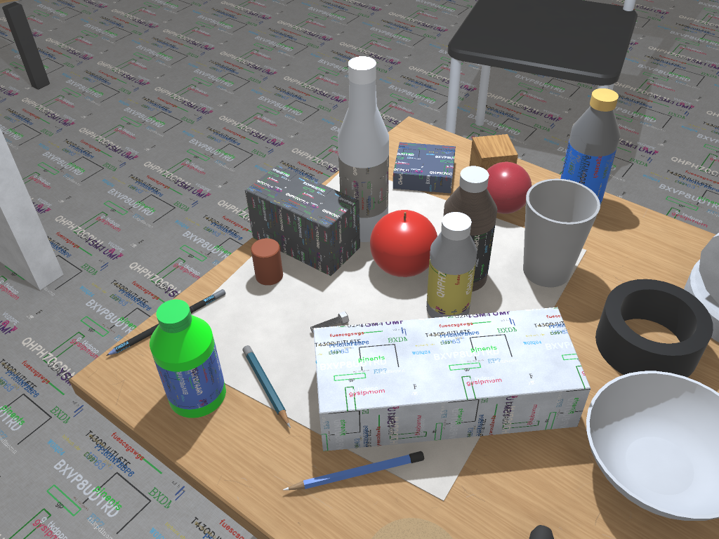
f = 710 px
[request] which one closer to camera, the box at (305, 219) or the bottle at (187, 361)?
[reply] the bottle
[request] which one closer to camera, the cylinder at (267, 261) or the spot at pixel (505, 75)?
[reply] the cylinder at (267, 261)
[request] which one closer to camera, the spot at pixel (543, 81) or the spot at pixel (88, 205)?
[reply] the spot at pixel (88, 205)
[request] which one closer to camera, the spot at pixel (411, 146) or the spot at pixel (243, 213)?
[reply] the spot at pixel (411, 146)
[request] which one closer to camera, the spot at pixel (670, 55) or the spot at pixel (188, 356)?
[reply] the spot at pixel (188, 356)
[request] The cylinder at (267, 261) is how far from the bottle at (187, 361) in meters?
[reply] about 0.20 meters
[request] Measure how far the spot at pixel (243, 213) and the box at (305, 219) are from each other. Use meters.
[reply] about 1.31 meters
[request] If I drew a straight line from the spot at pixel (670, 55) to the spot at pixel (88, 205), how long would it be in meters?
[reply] about 2.19 meters
